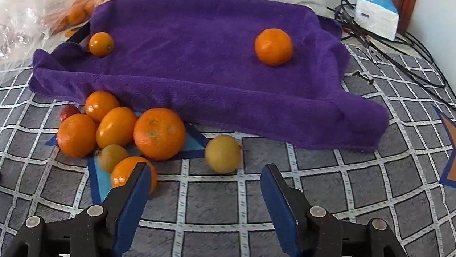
From the camera, how far is the purple towel @ column 183, row 55? A rough figure will do. -> 26 centimetres
Now determine: the yellow fruit @ column 222, row 152 or the small orange @ column 274, row 47, which is farther from the camera? -> the small orange
Would a ruler show the yellow fruit @ column 222, row 152 as wider than 1 centimetre? Answer yes or no. -> yes
